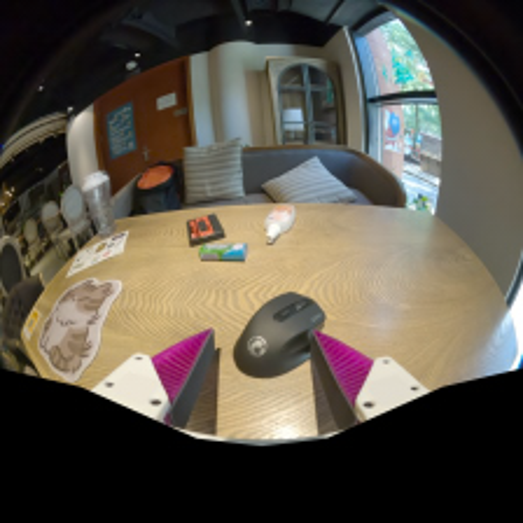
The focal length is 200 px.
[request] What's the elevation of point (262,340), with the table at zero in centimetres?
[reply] Relative to the table, the height of point (262,340) is 3.3 centimetres.
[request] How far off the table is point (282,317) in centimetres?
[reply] Measured up from the table, point (282,317) is at 3.7 centimetres.
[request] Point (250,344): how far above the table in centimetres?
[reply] Relative to the table, the height of point (250,344) is 2.9 centimetres.
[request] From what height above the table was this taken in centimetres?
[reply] The lens's height over the table is 20.6 centimetres.
